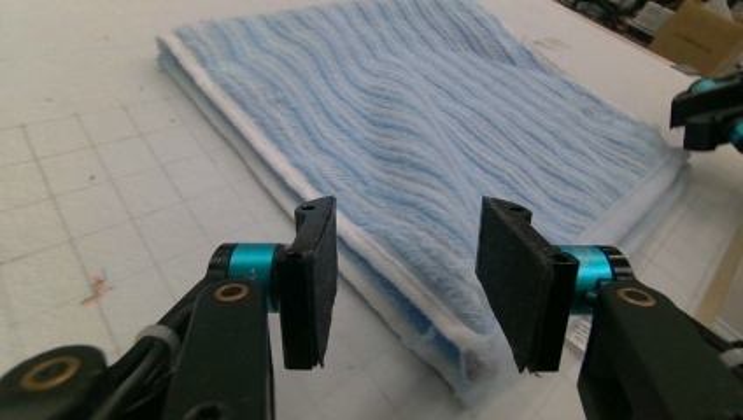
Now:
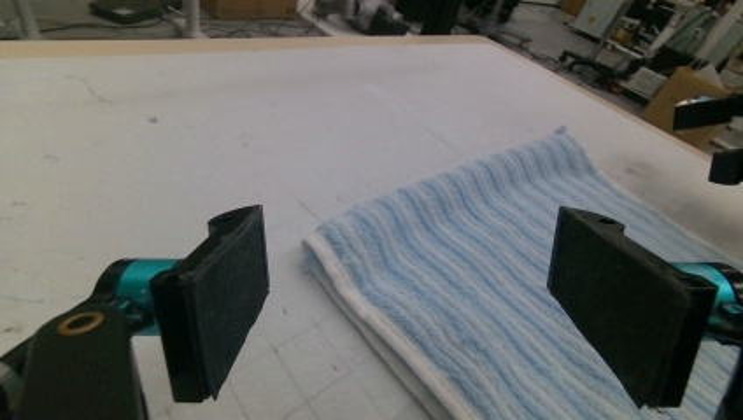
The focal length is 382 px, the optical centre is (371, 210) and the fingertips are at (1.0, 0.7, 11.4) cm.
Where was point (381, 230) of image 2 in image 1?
[230, 33]
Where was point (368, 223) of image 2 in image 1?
[219, 27]
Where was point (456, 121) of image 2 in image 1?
out of view
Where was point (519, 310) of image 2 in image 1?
[343, 99]
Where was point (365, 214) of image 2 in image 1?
[218, 23]
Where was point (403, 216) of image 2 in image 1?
[257, 29]
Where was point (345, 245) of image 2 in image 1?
[193, 37]
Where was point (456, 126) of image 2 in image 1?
out of view
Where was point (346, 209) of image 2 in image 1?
[199, 19]
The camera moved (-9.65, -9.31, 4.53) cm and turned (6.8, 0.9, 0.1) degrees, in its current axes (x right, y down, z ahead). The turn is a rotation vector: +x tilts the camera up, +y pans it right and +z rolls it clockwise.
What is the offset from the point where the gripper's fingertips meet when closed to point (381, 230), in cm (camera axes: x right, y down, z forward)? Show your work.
In image 1: (230, 33)
Lens distortion: small
With the camera's turn undone = (230, 33) rotated by (-6.8, -0.9, -0.1) degrees = (230, 85)
Disparity in x = 230 - 381 = -151 px
Pixels from centre = 230 - 371 = -141 px
Depth = (focal length * move right - pixels from centre * move ahead) / disparity = (382 * (-9.65) - (-141) * 4.53) / (-151) = (-3686.3 - (-638.73)) / (-151) = -3047.57 / (-151) = 20.2 cm
Right of the camera = (x - centre x) * depth / focal length = (381 - 371) * 20.2 / 382 = 0.5 cm
Down from the camera = (y - centre y) * depth / focal length = (230 - 210) * 20.2 / 382 = 1.1 cm
Offset = (right, down, depth) - fingertips = (0.5, 1.1, 20.2) - (1.0, 0.7, 11.4) = (-0.5, 0.4, 8.8) cm
Between the fingers? no
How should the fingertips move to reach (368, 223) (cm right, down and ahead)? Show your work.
In image 1: (219, 27)
Lens distortion: small
With the camera's turn undone = (219, 27) rotated by (-6.8, -0.9, -0.1) degrees = (219, 79)
Disparity in x = 219 - 368 = -149 px
Pixels from centre = 219 - 371 = -152 px
Depth = (focal length * move right - pixels from centre * move ahead) / disparity = (382 * (-9.65) - (-152) * 4.53) / (-149) = (-3686.3 - (-688.56)) / (-149) = -2997.74 / (-149) = 20.1 cm
Right of the camera = (x - centre x) * depth / focal length = (368 - 371) * 20.1 / 382 = -0.2 cm
Down from the camera = (y - centre y) * depth / focal length = (223 - 210) * 20.1 / 382 = 0.7 cm
Offset = (right, down, depth) - fingertips = (-0.2, 0.7, 20.1) - (1.0, 0.7, 11.4) = (-1.2, 0.0, 8.7) cm
Between the fingers? no
